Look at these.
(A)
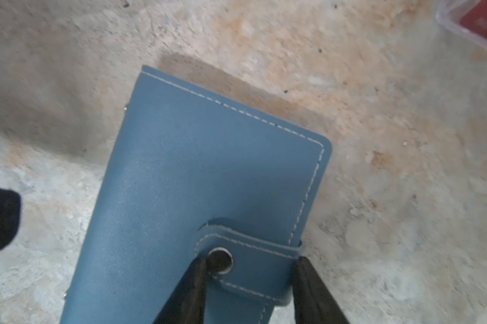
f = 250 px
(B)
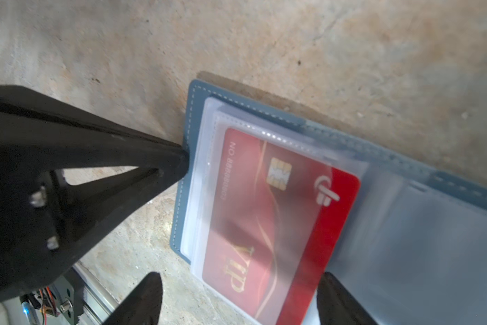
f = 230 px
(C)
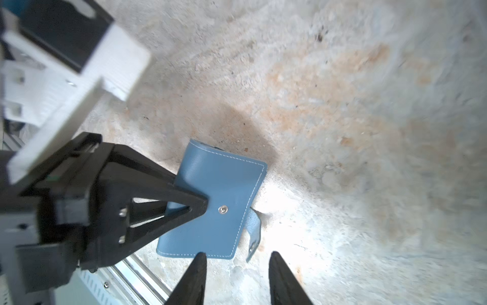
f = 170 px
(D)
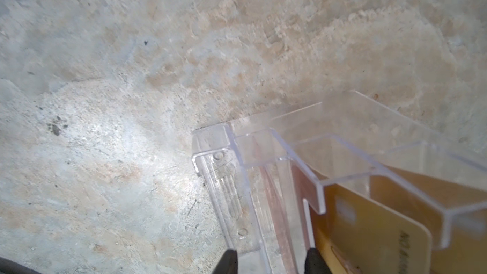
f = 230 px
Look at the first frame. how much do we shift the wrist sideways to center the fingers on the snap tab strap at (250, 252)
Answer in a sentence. The side offset from the fingertips to the snap tab strap at (250, 252) works out to 0.1 inches to the right.
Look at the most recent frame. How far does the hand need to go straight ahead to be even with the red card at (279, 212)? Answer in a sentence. The along-axis distance from the fingertips to the red card at (279, 212) works out to 2.6 inches.
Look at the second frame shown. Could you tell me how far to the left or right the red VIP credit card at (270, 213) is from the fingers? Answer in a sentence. Lining my fingers up with the red VIP credit card at (270, 213) takes a sideways move of 0.7 inches to the right.
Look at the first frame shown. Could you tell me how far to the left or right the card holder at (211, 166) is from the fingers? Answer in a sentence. The sideways correction needed to align the end effector with the card holder at (211, 166) is 0.5 inches to the left.
